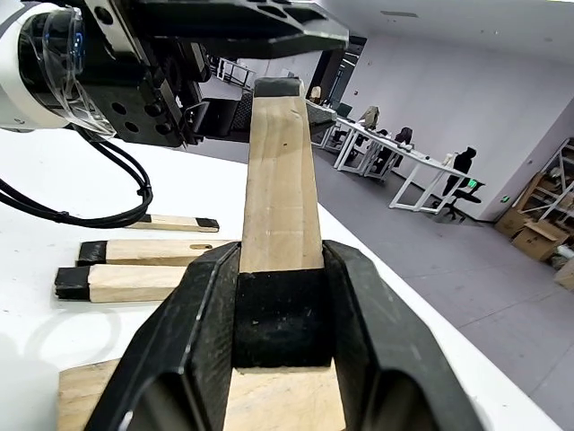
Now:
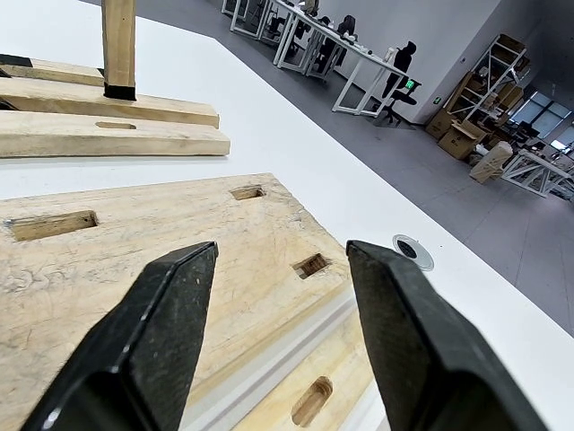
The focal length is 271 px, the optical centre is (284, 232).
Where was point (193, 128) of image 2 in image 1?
hidden
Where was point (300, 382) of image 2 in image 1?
out of view
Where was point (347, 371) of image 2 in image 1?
out of view
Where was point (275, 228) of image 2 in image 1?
[316, 387]
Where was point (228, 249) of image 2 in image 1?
[270, 413]
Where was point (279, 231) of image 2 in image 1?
[319, 391]
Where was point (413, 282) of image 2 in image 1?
on the gripper
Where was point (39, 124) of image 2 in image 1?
[148, 277]
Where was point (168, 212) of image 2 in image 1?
hidden
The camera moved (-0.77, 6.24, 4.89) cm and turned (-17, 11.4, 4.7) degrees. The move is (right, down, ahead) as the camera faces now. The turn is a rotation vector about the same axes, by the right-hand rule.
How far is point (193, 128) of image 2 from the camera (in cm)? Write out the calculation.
In image 1: hidden, so can't triangulate
Depth by eye ≈ 29.3 cm
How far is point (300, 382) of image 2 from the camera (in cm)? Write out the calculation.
In image 1: out of view, so can't triangulate
Depth by eye ≈ 14.9 cm
